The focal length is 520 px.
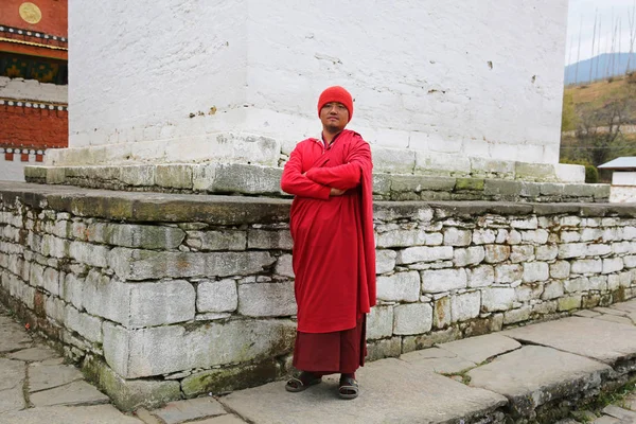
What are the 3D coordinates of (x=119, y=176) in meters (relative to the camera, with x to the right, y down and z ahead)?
(-1.71, -0.30, 4.48)

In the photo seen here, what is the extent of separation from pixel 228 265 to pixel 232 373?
2.11 ft

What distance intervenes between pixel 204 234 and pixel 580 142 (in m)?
41.1

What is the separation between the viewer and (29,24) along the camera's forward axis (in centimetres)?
916

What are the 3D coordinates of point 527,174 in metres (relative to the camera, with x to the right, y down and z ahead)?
(2.28, -0.41, 5.68)

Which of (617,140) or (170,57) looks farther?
(617,140)

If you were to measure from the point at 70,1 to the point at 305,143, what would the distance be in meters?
4.53

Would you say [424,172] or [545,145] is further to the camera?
[545,145]

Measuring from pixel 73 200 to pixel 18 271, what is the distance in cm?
171

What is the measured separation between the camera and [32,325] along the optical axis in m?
4.22

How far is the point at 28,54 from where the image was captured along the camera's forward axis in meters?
9.07

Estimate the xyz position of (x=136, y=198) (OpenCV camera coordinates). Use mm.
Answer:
(-974, -71, 2795)

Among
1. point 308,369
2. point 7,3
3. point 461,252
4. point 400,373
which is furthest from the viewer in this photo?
point 7,3

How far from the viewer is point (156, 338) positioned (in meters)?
2.80

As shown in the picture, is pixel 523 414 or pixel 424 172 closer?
pixel 523 414

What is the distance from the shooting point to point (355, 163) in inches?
111

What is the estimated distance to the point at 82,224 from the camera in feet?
11.0

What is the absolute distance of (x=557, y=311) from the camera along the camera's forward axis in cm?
533

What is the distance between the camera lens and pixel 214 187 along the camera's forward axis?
3459 mm

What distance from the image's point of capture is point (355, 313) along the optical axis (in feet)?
9.38

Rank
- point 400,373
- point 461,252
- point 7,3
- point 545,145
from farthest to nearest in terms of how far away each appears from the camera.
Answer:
point 7,3 → point 545,145 → point 461,252 → point 400,373

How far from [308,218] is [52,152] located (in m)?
4.65

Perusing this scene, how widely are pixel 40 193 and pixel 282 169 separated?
1.93 meters
